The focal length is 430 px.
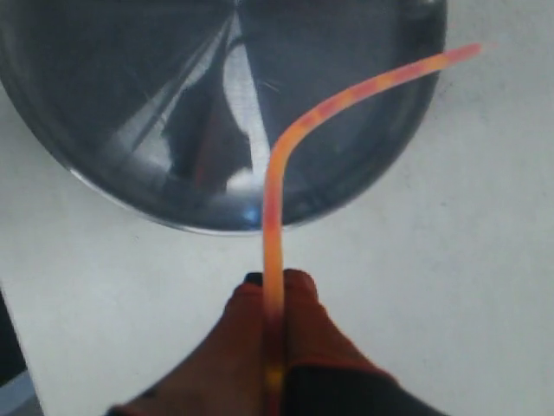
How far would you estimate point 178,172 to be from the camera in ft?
0.819

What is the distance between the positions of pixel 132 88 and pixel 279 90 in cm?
8.5

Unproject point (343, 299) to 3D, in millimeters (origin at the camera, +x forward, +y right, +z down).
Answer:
(278, 44, 71)

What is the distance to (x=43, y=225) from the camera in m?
0.237

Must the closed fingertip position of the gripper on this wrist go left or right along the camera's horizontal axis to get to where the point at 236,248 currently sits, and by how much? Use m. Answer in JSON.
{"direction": "left", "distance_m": 0.023}

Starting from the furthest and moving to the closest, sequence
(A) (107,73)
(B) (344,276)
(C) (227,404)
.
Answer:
(B) (344,276) → (A) (107,73) → (C) (227,404)

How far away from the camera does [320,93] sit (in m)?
0.264

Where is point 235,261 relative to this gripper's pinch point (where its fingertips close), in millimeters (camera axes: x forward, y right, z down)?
(140, -24, 12)

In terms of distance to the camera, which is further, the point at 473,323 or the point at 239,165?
the point at 473,323

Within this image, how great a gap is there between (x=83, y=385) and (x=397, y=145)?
235mm

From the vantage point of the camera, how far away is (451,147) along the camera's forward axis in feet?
0.938

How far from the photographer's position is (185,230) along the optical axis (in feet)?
0.794

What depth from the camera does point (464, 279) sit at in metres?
0.296

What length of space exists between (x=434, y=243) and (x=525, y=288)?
81 mm

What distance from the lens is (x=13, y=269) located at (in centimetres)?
23.6

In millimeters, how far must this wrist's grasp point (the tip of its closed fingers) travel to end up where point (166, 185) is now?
146

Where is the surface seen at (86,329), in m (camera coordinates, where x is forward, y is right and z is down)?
(0.246, -0.108, 0.080)

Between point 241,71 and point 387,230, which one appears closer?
point 241,71

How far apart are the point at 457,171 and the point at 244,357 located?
25.2 centimetres

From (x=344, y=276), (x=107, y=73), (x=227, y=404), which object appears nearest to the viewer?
(x=227, y=404)

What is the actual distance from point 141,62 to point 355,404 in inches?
8.81

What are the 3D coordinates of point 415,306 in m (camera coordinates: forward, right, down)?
(0.289, 0.094, 0.079)

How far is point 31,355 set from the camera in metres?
0.241

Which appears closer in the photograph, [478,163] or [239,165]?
[239,165]

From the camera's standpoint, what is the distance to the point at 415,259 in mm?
287

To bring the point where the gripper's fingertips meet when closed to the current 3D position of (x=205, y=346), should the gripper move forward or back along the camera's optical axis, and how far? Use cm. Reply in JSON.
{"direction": "back", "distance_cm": 4.1}

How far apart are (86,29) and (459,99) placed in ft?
0.758
